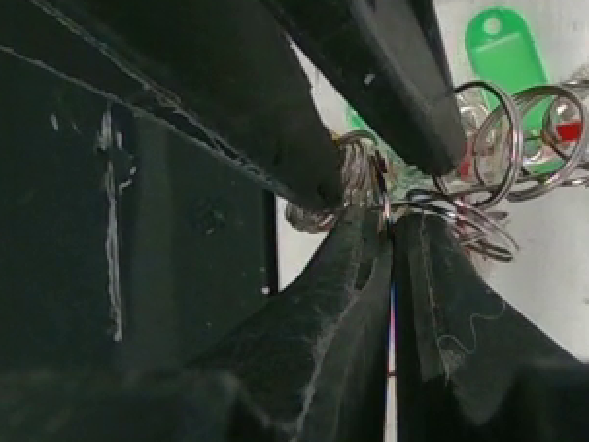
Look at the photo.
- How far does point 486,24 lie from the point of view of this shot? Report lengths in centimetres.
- 27.5 centimetres
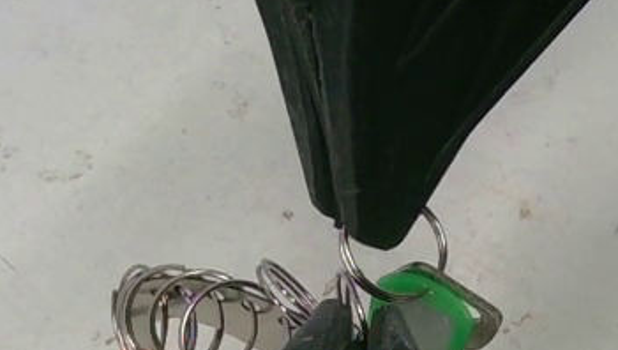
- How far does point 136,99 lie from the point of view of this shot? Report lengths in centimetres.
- 41.4 centimetres
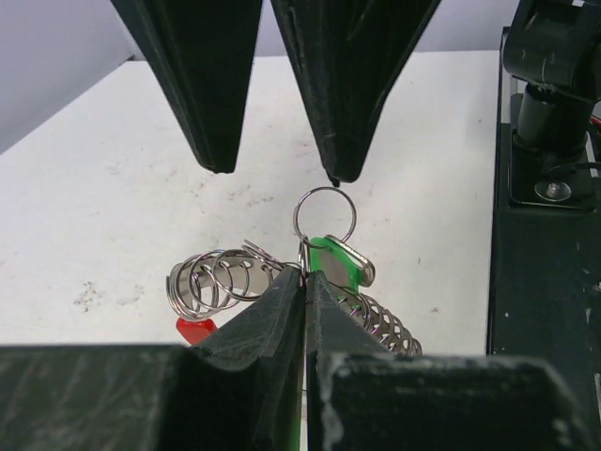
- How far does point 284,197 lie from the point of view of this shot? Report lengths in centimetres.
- 43.8 centimetres
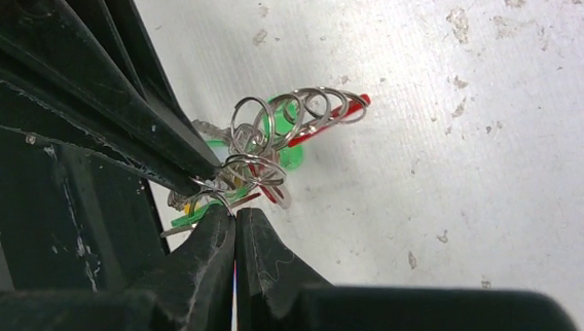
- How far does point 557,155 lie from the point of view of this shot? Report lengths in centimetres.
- 27.8 centimetres
